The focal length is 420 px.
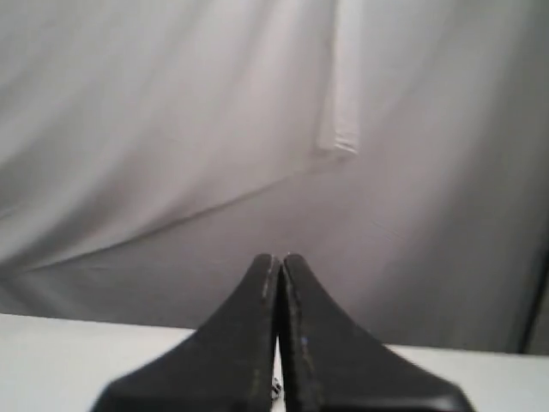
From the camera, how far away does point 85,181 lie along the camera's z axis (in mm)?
1034

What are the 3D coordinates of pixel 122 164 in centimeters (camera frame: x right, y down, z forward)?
(-36.1, -5.8, 100.9)

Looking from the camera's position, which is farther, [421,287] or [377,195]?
[421,287]

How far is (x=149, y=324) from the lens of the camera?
1193 mm

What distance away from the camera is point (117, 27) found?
89.1cm

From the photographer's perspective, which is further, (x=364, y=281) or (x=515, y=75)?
(x=364, y=281)

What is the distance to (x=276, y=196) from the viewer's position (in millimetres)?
1001

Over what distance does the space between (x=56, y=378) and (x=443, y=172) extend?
82.0 centimetres

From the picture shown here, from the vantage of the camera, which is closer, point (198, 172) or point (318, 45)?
point (318, 45)

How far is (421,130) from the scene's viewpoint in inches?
35.17

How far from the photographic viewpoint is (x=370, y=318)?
1101mm

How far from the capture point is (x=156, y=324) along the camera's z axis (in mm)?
1190

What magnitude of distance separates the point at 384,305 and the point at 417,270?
0.127 m

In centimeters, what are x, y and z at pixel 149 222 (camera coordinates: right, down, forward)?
(-31.0, 8.5, 105.9)

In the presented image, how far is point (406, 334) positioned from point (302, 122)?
2.041 feet

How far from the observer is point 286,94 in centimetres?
90.0

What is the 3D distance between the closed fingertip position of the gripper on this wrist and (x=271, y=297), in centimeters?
3.1

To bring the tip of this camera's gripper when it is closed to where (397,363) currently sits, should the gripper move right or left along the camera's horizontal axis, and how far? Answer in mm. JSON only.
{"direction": "right", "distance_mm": 17}

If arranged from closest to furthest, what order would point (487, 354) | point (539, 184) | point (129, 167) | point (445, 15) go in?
point (487, 354)
point (445, 15)
point (539, 184)
point (129, 167)

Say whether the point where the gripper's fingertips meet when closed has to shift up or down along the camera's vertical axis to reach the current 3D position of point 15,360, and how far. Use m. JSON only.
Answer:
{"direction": "down", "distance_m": 0.243}

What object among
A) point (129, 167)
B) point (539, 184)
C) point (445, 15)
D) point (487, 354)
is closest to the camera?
point (487, 354)

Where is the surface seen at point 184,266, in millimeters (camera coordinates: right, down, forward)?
(-233, 203, 1108)

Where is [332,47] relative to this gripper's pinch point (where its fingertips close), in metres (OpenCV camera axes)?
(0.116, -0.318, 0.735)

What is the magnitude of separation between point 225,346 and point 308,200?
93.0 centimetres

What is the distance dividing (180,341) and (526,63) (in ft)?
2.665

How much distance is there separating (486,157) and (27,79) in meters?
1.011

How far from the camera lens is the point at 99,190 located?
1041mm
